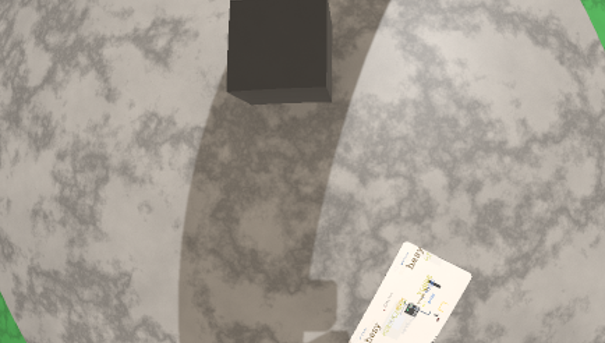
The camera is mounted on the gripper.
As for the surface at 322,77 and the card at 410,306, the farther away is the card at 410,306.
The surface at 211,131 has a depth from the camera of 10.3 inches.
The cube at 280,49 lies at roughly 7.9 inches from the camera.
